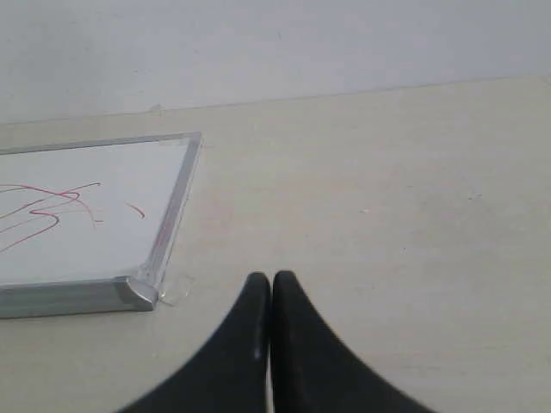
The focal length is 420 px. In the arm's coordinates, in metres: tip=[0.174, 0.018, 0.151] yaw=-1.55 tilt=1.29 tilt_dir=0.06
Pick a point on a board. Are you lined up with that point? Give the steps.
Board: pixel (104, 231)
Spot straight below the gripper: below the picture
Error right in the picture ≈ -0.196 m
Error up in the picture ≈ 0.251 m
Picture right, in the arm's axes = (cos(yaw), sin(yaw)) = (cos(-1.55), sin(-1.55)) = (0.021, -1.000)
Picture up, in the arm's axes = (-sin(yaw), cos(yaw)) = (1.000, 0.021)
Move = error right · picture right + error up · picture up = -0.196 · (0.021, -1.000) + 0.251 · (1.000, 0.021) = (0.247, 0.201) m
Goal = tip + move = (0.174, 0.018) + (0.247, 0.201) = (0.421, 0.219) m
Distance to move = √(0.247² + 0.201²) = 0.318 m
Lined up (within 0.02 m)? 0.318 ≥ 0.02, so no
